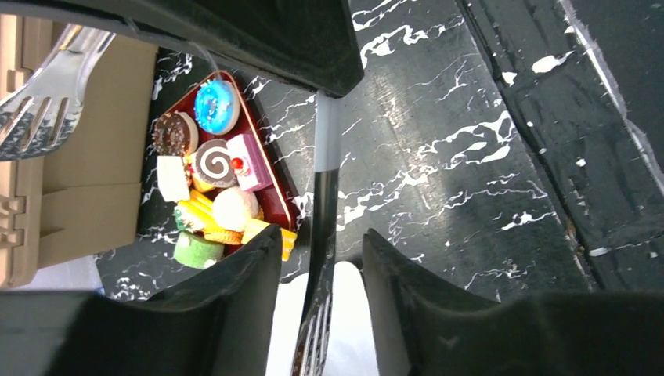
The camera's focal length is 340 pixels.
Prompt: Fingertips to the chocolate donut at <213, 170>: how far?
Response: Something like 11.9 in.

Prompt: Fingertips to the tan toolbox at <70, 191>: how far?
Response: Something like 17.1 in.

Prompt: Fingertips to the red tray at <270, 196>: how far?
Response: Something like 11.3 in.

Prompt: Fingertips to the blue donut at <218, 101>: how far?
Response: Something like 12.7 in.

